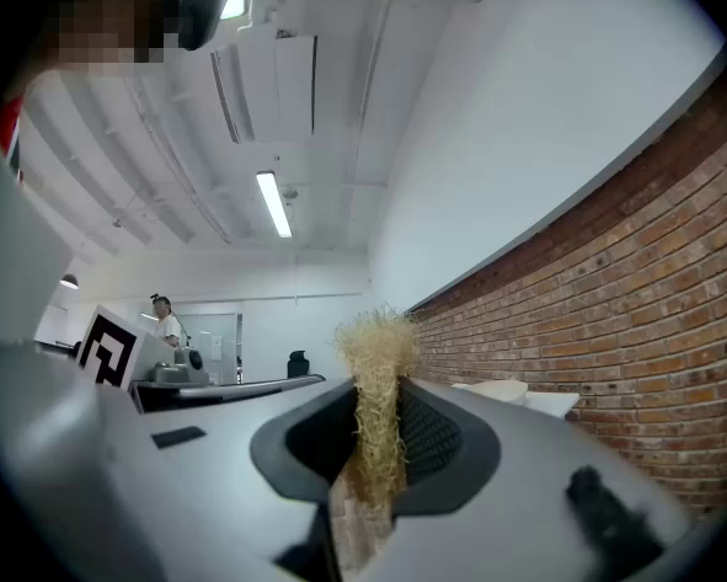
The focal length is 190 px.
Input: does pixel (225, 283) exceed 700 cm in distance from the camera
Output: no
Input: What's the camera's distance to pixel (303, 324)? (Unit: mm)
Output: 3282 mm
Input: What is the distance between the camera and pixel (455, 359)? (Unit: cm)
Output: 134.4 cm
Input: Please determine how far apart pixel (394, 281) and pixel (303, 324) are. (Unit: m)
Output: 1.915 m
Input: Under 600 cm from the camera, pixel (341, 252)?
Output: yes
